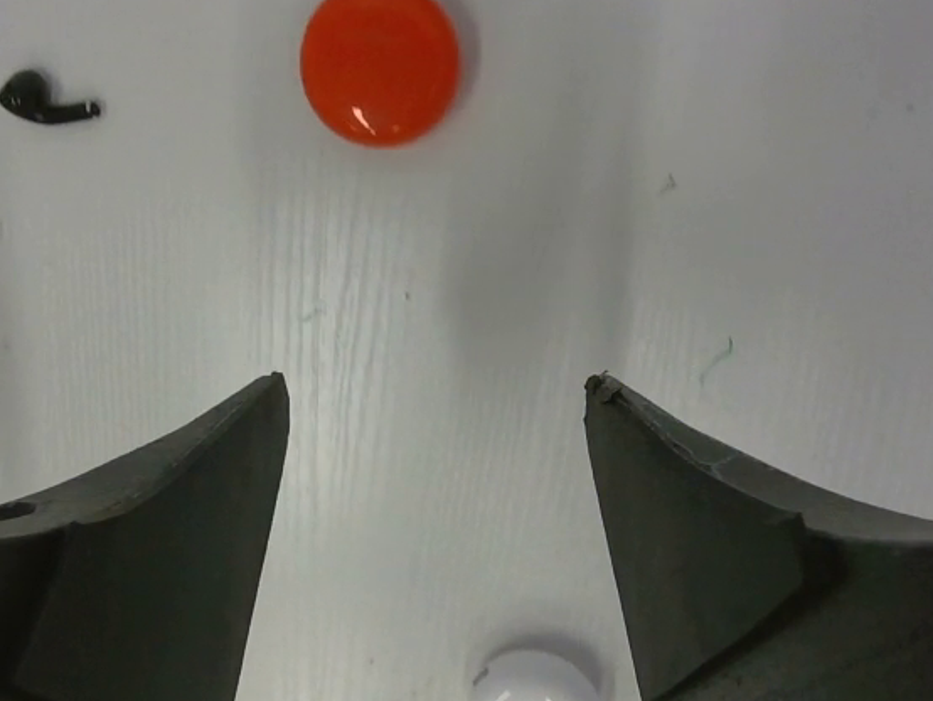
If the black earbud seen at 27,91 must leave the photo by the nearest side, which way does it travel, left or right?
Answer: left
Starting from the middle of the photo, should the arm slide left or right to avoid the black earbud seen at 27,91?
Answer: right
